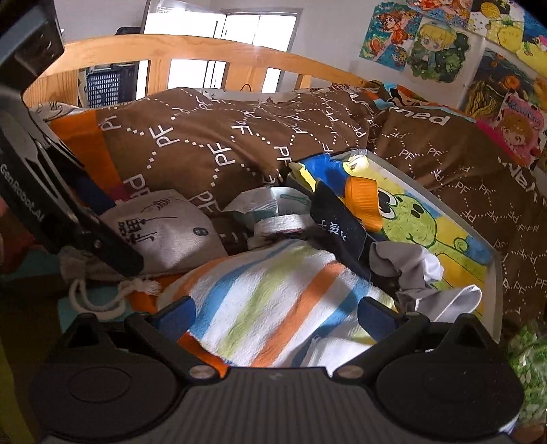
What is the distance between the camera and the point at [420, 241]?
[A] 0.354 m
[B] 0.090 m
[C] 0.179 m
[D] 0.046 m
[A]
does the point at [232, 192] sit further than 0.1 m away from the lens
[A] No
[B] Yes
[B]
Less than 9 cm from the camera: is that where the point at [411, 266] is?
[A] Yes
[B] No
[B]
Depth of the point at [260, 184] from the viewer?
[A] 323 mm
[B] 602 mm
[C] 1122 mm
[A]
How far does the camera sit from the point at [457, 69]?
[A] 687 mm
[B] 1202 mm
[A]
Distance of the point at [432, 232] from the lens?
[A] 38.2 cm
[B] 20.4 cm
[A]
